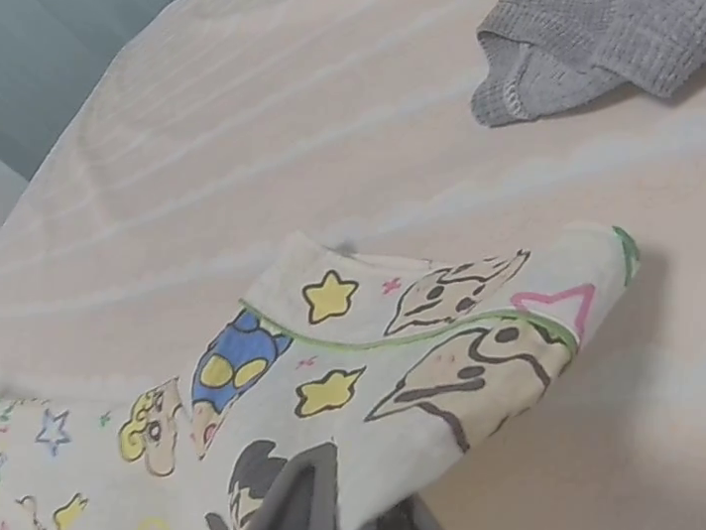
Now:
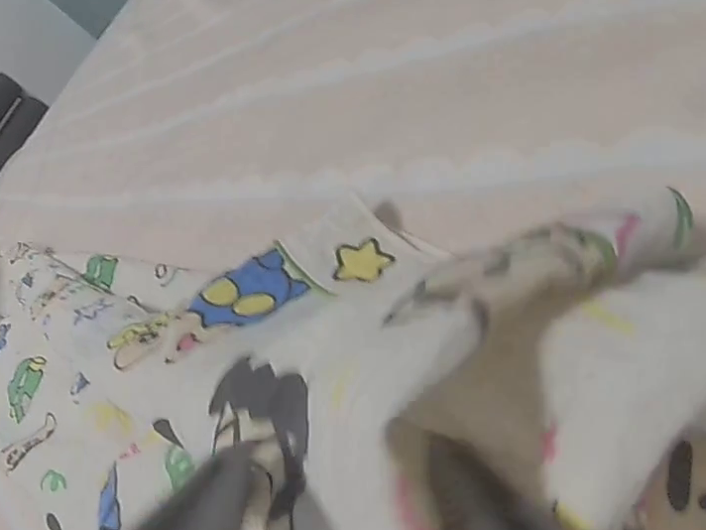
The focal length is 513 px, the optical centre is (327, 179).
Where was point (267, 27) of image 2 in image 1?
[148, 274]
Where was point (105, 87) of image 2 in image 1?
[7, 285]
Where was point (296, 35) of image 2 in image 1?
[174, 305]
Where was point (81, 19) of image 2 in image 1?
[11, 160]
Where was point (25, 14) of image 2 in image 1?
out of view
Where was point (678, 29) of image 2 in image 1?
[673, 461]
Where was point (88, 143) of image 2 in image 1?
out of view
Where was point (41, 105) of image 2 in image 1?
out of view
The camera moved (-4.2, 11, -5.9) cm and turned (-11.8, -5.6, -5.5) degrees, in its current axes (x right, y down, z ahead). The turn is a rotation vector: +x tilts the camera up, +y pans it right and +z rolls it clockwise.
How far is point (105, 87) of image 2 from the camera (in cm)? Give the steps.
Same point in image 1: (7, 285)
Lens distortion: too large to triangulate
Depth ~ 73.8 cm
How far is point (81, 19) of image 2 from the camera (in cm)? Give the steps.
Same point in image 1: (11, 160)
Lens distortion: too large to triangulate
Depth ~ 242.8 cm
